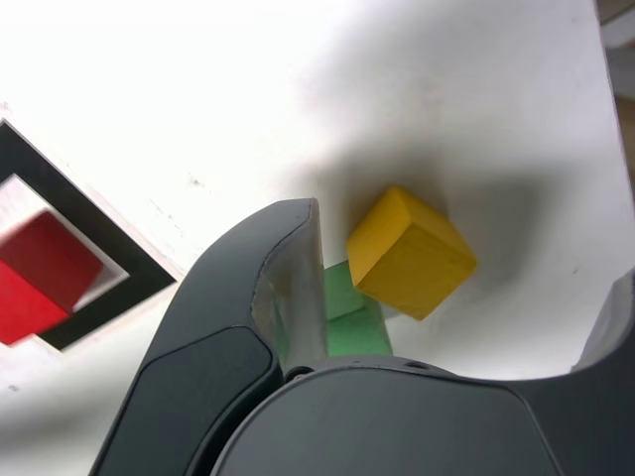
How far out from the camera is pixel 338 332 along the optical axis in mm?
186

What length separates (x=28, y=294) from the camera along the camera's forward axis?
165mm

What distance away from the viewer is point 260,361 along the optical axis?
6.8 cm

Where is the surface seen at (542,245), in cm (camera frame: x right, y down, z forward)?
(12.7, 0.4, 21.4)

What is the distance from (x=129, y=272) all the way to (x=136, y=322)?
0.038 meters

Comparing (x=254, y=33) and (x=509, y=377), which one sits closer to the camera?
(x=254, y=33)

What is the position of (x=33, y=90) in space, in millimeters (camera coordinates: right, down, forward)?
(-118, -62, 161)

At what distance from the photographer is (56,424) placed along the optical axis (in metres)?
0.277

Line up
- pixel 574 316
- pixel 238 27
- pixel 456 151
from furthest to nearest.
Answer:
pixel 574 316, pixel 456 151, pixel 238 27

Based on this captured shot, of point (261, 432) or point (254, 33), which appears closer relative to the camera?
point (261, 432)

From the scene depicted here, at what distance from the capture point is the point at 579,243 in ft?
0.703

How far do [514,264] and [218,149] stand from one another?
173mm

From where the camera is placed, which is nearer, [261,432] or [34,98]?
[261,432]

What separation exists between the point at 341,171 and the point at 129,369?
0.622 ft

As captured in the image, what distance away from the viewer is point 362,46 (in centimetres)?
15.8

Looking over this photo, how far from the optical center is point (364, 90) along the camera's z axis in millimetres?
167

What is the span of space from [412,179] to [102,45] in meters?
0.146

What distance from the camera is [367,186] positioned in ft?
0.626

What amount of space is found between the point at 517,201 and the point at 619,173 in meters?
0.051

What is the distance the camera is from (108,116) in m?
0.168

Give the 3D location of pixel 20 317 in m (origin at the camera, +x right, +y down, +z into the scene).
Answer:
(-0.131, 0.035, 0.171)

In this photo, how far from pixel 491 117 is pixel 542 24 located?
0.129ft

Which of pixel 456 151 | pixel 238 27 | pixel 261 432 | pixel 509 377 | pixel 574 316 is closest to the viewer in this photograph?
pixel 261 432
